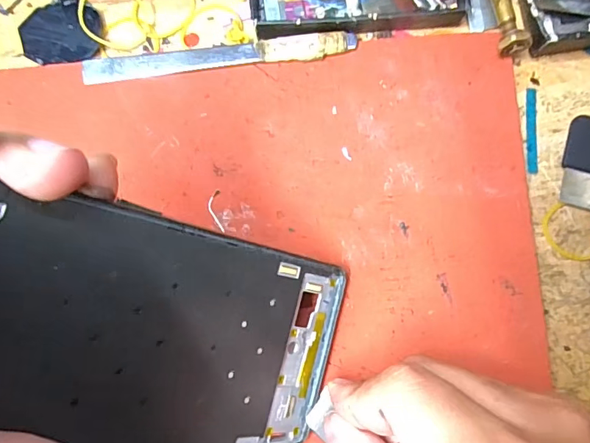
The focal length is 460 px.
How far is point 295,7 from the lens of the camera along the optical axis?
0.214 meters

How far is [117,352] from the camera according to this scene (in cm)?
13.3

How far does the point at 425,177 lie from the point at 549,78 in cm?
7.4

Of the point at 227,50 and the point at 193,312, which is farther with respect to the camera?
the point at 227,50

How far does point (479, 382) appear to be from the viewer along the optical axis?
0.483 feet

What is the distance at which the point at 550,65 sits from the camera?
207mm

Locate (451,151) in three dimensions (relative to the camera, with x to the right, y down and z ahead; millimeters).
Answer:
(69, -31, 201)

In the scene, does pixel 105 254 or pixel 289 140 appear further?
pixel 289 140

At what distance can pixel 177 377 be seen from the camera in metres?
0.147

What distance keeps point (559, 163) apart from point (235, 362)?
16.2 cm

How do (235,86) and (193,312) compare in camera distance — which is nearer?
(193,312)

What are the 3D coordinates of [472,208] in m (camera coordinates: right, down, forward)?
(0.077, -0.005, 0.197)

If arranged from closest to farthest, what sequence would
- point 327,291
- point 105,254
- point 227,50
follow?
point 105,254 < point 327,291 < point 227,50

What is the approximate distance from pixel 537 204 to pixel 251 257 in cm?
13.0

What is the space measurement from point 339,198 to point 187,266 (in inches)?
3.22

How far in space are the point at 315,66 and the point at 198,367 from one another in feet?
0.453

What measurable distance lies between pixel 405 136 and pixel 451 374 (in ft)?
0.336

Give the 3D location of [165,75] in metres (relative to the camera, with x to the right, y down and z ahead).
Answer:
(-0.059, -0.067, 0.211)

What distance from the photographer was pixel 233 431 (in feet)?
0.538

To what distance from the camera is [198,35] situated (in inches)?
8.65

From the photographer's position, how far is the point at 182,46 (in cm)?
21.9

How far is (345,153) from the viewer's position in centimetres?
20.3

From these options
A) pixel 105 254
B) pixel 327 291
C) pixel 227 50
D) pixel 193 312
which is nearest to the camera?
pixel 105 254
